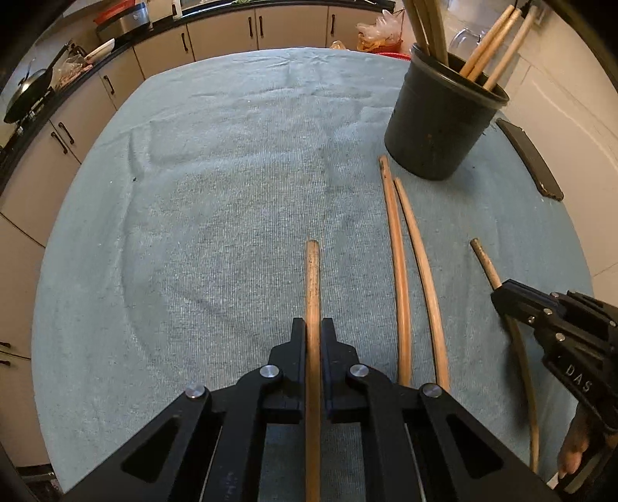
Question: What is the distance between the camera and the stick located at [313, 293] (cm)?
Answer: 12.6

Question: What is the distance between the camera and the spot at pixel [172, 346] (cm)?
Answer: 11.5

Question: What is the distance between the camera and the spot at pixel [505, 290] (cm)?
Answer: 11.8

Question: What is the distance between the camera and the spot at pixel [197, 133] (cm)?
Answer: 18.1

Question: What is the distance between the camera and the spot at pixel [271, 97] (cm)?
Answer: 20.6

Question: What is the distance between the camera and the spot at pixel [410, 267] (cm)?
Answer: 13.9

